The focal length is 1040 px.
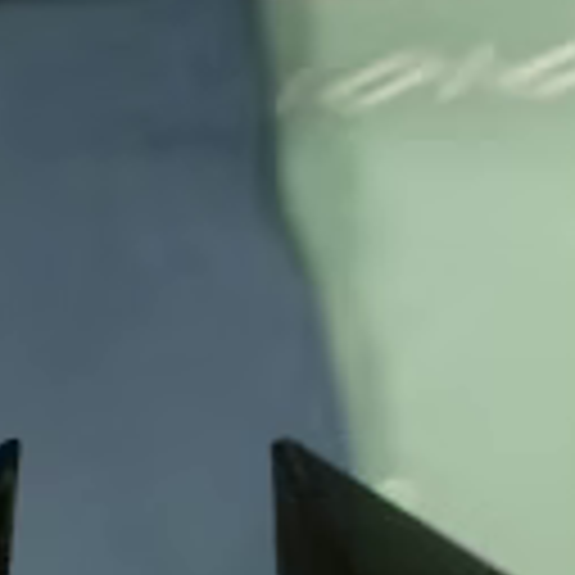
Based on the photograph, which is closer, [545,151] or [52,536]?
[545,151]

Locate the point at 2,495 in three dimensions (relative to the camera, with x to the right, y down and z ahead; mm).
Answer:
(-47, 35, 167)

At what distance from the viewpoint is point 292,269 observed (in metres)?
0.238

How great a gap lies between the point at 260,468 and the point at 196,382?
0.088ft

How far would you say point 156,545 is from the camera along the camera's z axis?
0.290 m

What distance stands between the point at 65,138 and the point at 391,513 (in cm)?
13.6

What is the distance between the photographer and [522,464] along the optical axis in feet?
0.753

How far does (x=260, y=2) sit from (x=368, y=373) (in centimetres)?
8.5

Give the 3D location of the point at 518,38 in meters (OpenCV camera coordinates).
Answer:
(0.042, -0.046, 0.199)

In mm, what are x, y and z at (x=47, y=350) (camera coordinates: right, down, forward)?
(-66, 18, 284)

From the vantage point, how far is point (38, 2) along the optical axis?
0.243 m

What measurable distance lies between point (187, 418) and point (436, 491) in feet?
0.215

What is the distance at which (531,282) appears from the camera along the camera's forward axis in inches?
8.44

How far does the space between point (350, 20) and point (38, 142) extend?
91 mm

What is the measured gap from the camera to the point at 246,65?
0.738 feet

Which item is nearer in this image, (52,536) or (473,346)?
(473,346)

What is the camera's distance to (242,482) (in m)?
0.268

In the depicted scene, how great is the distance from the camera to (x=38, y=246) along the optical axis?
0.890 ft

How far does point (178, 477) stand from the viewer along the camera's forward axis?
0.277 m

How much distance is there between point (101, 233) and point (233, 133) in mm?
49
